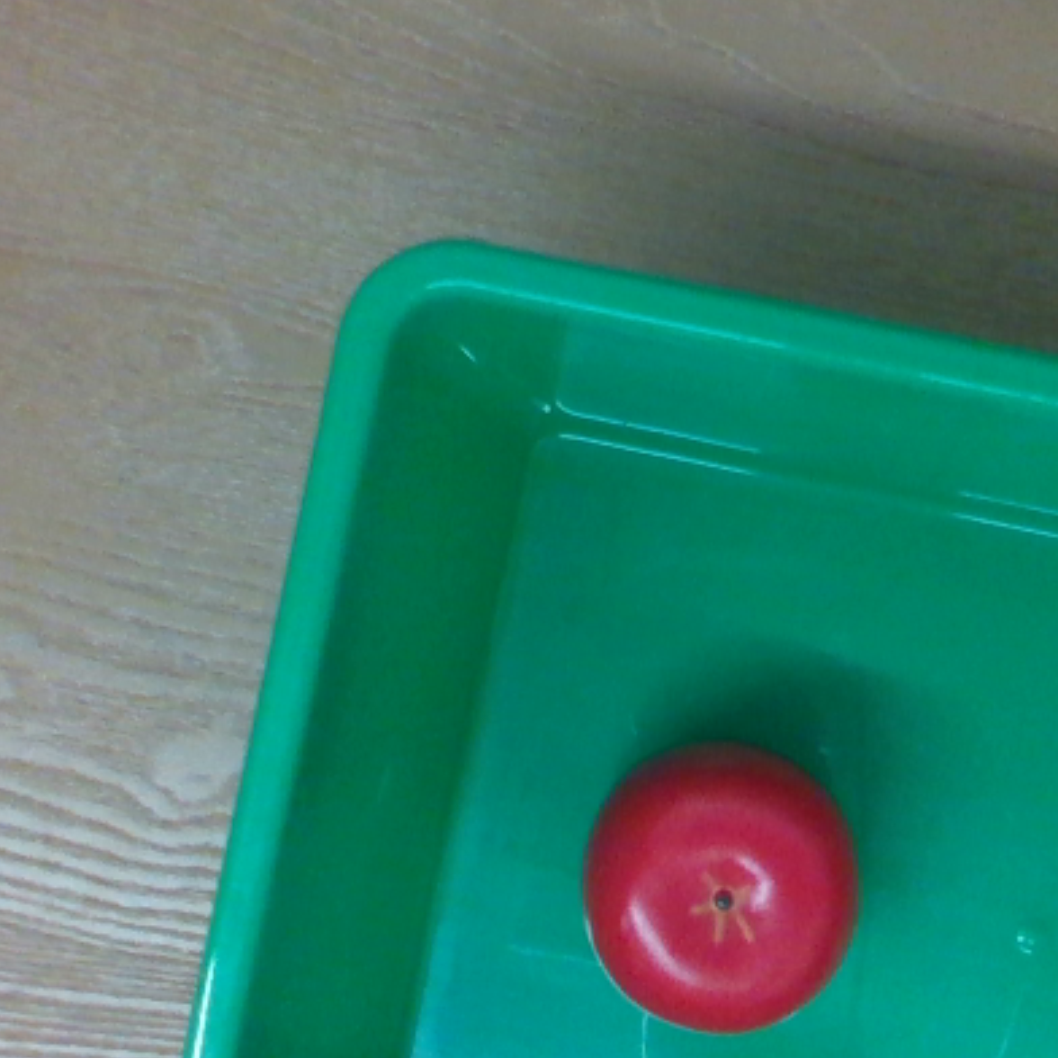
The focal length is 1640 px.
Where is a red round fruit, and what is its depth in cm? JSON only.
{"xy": [719, 862], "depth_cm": 41.8}
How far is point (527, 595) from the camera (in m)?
0.487
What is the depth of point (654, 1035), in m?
0.491
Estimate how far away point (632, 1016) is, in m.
0.492
